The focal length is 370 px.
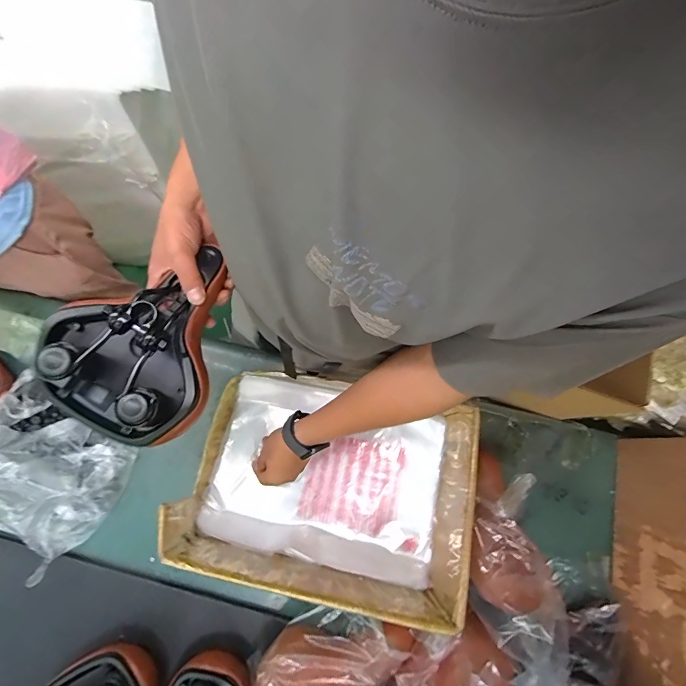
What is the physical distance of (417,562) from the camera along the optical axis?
63.7 cm

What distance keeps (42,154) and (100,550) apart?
955 mm

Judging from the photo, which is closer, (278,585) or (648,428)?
(278,585)

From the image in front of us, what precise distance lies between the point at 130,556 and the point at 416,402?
625 mm

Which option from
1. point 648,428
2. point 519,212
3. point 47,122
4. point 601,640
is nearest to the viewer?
point 519,212

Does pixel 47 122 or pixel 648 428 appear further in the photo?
pixel 47 122

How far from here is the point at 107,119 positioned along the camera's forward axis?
925 mm

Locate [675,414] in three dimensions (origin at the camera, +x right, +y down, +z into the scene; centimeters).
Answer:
(58.6, 12.5, 65.8)

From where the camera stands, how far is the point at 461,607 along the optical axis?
0.48 metres

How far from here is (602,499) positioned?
0.70m

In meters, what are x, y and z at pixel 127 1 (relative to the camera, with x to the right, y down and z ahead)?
(-0.543, -0.863, 0.943)

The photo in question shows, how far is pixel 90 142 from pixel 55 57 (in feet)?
0.63

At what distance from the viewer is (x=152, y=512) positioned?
688 millimetres

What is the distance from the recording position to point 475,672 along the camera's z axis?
515 millimetres

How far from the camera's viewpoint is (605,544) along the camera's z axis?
0.68 m

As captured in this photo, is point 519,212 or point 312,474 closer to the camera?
point 519,212

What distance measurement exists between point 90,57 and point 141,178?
0.941ft

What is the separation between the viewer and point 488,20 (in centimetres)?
13.0

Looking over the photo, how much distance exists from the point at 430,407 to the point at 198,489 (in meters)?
0.45

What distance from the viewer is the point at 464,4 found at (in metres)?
0.13

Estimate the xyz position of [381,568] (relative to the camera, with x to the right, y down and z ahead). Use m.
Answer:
(0.066, 0.388, 0.642)

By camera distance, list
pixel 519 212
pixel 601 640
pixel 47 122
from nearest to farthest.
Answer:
pixel 519 212
pixel 601 640
pixel 47 122

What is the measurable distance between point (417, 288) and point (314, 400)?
0.47m
